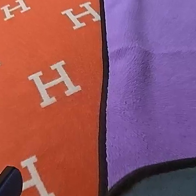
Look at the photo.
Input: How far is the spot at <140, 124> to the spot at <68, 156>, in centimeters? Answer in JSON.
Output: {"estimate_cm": 7.2}
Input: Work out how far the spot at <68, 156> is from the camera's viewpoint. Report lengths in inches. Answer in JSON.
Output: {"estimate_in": 7.3}
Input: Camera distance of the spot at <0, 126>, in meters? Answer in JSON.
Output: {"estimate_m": 0.206}
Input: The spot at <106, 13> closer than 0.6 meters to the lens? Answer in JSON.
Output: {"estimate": true}
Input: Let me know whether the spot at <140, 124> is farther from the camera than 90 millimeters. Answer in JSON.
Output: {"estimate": true}
